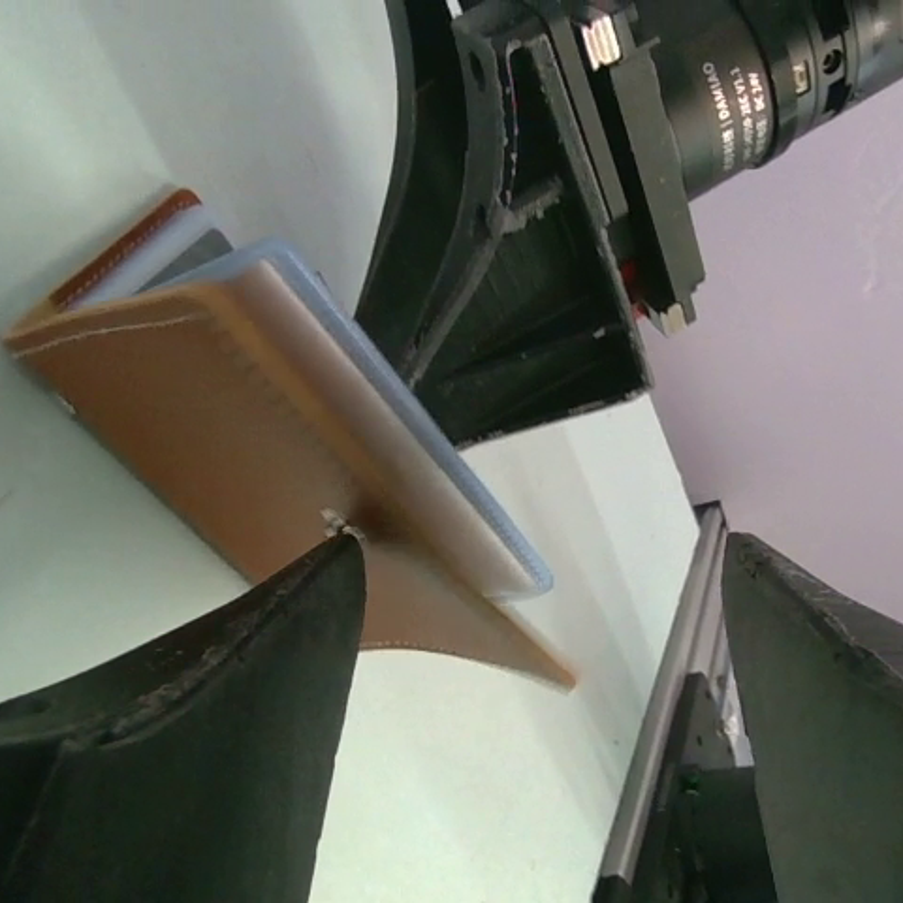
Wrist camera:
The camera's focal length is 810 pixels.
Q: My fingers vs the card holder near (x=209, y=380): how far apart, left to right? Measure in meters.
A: 0.056 meters left
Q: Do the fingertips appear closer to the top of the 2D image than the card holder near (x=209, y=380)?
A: no
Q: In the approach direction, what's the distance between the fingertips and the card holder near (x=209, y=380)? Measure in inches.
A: about 0.6 inches
